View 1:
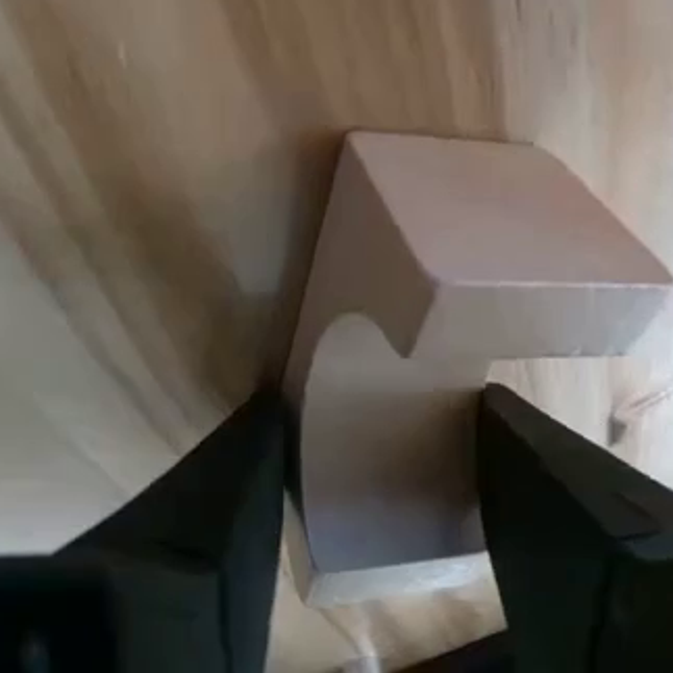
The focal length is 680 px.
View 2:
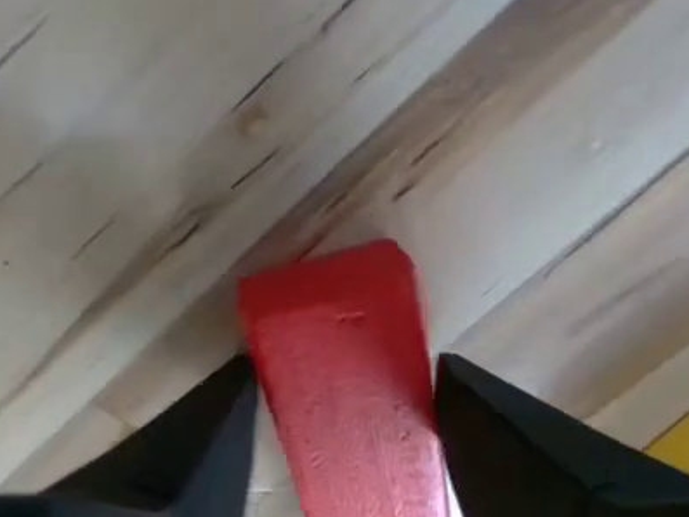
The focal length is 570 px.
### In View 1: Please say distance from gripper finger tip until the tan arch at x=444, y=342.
4.4 cm.

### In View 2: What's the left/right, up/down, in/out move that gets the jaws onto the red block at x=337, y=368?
Left 0.4 cm / up 1.1 cm / back 1.6 cm.

